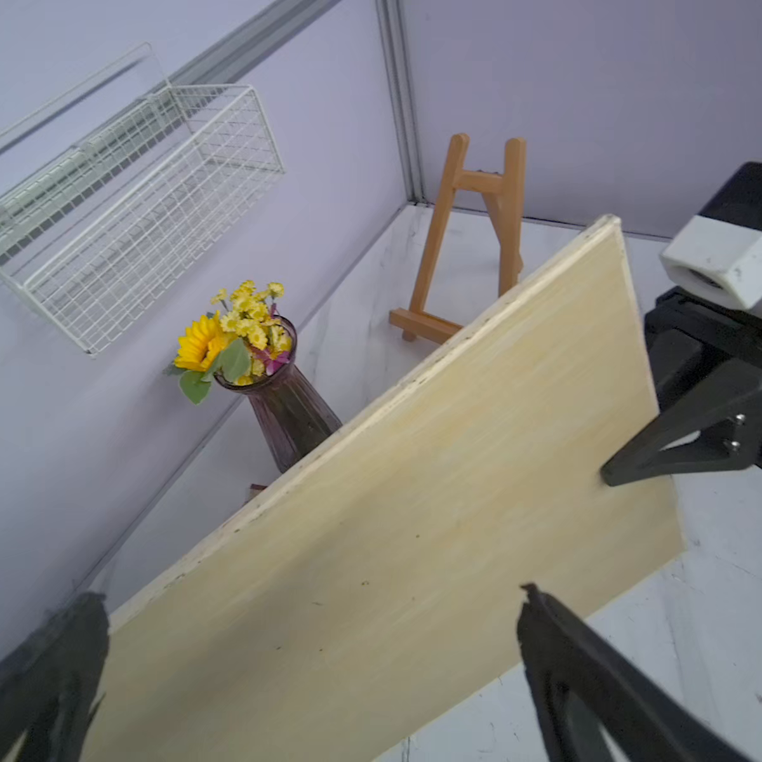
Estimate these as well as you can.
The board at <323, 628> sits 14.2 cm from the gripper's fingertips.
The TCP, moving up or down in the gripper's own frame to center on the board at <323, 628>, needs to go 11.8 cm down.
